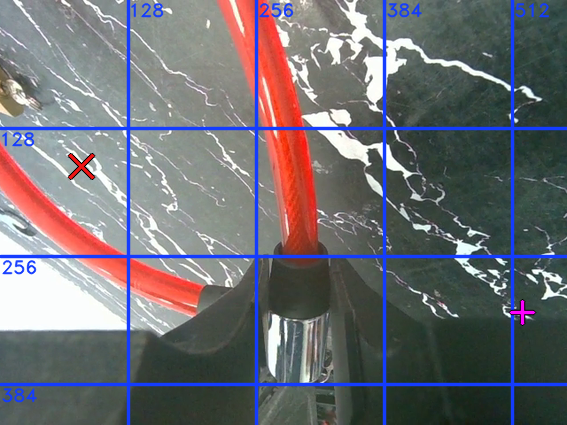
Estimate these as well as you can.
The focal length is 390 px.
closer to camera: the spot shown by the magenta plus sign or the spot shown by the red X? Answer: the spot shown by the magenta plus sign
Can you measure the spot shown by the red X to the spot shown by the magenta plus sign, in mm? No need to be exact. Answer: 289 mm
